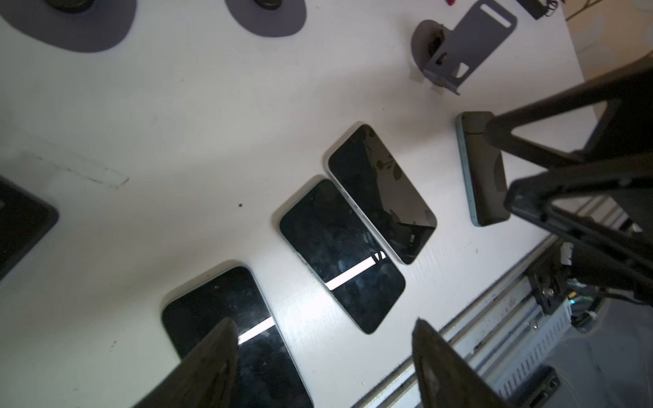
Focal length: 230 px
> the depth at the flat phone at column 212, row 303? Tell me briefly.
About 18.2 centimetres from the camera.
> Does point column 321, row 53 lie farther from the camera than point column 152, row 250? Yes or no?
yes
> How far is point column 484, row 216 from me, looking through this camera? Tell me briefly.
I'd say 30.4 centimetres.
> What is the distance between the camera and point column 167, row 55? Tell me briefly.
19.5 centimetres.
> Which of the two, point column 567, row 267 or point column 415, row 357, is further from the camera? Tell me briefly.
I think point column 567, row 267.
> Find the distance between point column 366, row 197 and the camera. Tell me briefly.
I'd estimate 24.1 centimetres.
